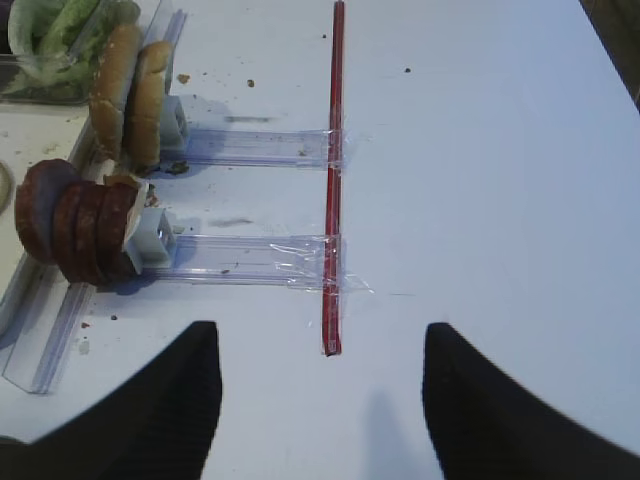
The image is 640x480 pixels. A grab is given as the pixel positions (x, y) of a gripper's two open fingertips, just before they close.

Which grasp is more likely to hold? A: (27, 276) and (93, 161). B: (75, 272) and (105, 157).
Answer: A

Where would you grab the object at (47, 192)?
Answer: [[15, 261], [164, 188]]

